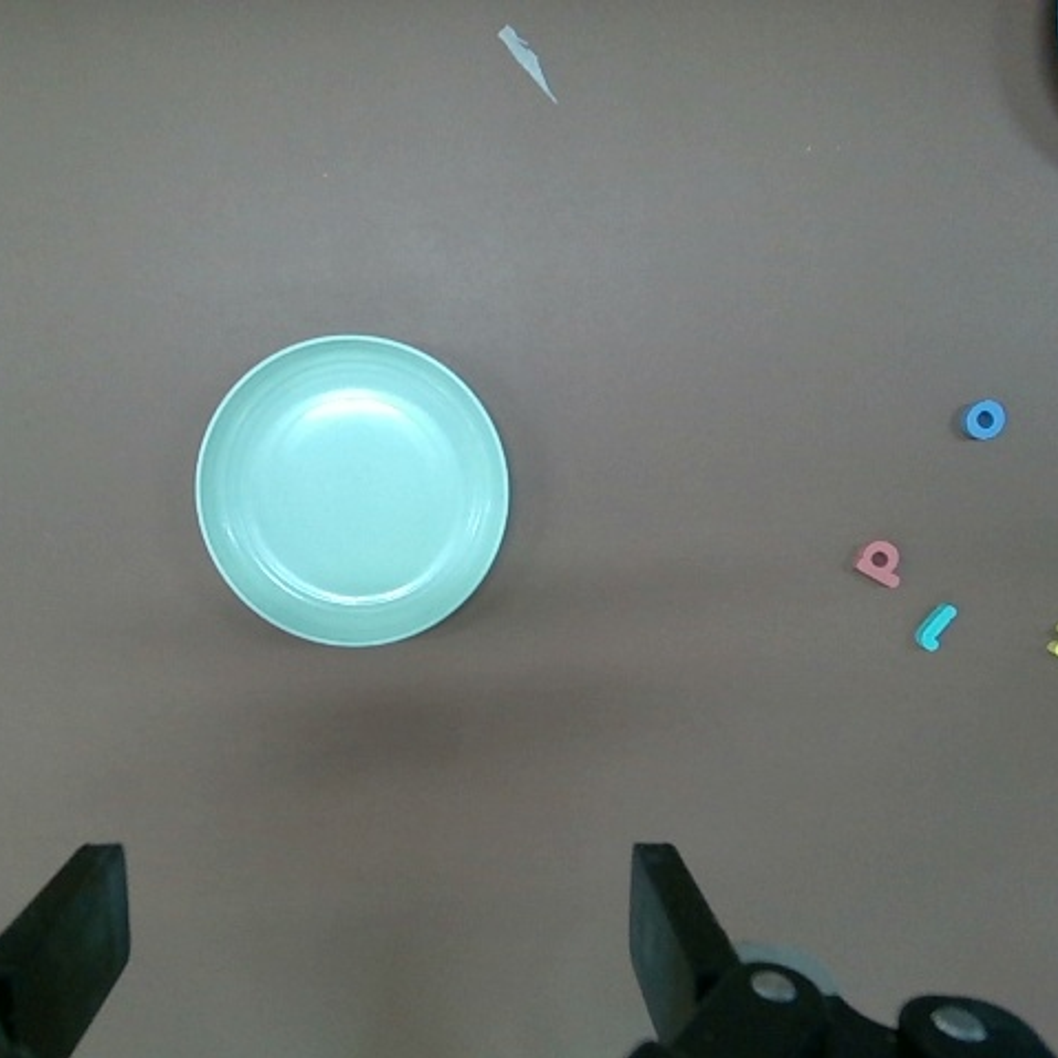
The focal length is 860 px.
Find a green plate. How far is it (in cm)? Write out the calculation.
Pixel: (352, 464)
Edge pixels: (242, 380), (462, 600)
Span in the image = √((462 - 242)² + (600 - 380)²) = 311 px
Real span ≈ 19.6 cm
Distance from the camera = focal length · real span / span in the image = 860 · 19.6 / 311 = 54.2 cm
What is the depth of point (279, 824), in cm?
59.8
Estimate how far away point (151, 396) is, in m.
0.555
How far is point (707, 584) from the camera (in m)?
0.573
